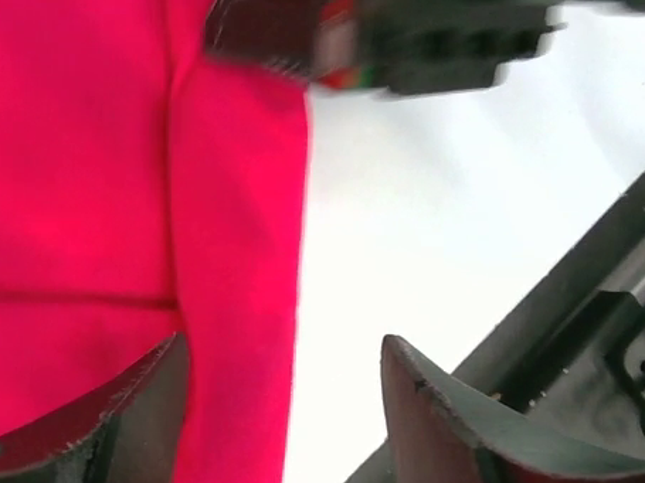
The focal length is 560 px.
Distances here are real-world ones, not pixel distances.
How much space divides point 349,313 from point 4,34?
0.533 feet

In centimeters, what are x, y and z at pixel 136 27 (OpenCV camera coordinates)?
(-6.7, -7.7, 20.0)

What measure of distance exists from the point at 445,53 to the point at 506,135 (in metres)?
0.14

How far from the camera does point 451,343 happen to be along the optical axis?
253 mm

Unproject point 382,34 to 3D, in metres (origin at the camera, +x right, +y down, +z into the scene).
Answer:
(0.013, -0.046, 0.127)

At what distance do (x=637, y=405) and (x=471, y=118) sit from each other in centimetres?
17.2

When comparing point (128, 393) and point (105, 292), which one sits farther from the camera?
point (105, 292)

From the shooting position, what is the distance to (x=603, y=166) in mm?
286

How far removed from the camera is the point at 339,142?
0.23 m

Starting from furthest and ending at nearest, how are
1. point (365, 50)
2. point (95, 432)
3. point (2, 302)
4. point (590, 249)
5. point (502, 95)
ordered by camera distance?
point (590, 249) → point (502, 95) → point (2, 302) → point (365, 50) → point (95, 432)

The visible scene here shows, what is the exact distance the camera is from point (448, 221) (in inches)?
9.96

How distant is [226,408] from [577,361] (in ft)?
0.60

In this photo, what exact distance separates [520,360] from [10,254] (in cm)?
23.9

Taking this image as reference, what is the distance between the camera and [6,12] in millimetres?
183

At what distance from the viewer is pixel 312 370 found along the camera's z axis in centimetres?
22.9

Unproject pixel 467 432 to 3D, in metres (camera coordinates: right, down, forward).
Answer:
(0.022, 0.029, 0.084)

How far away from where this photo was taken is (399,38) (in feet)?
0.42

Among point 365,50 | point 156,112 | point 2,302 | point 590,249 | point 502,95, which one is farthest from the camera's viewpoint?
point 590,249

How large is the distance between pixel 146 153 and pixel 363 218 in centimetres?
9.2

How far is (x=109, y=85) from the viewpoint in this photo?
19.7cm

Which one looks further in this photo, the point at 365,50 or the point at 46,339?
the point at 46,339

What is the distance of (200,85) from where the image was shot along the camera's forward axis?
202 mm

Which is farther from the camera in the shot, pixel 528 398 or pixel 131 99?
pixel 528 398
